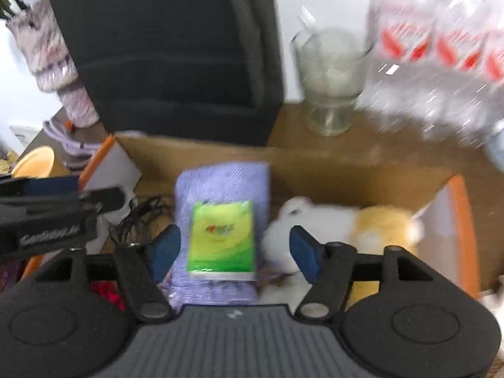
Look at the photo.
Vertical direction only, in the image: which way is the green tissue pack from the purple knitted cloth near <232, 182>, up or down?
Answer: down
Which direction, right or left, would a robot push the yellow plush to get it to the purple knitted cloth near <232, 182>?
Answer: left
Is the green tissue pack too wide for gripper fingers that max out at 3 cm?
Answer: yes
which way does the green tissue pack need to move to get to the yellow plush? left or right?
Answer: right
